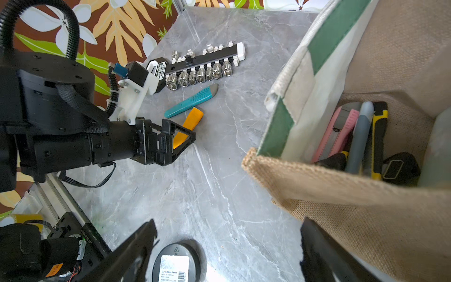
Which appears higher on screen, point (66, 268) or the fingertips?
The fingertips.

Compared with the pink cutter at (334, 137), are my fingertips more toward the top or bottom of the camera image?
Bottom.

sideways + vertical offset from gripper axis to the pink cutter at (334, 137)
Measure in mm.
185 millimeters right / 27 millimeters down.

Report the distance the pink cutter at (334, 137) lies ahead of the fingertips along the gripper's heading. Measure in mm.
181 millimeters.

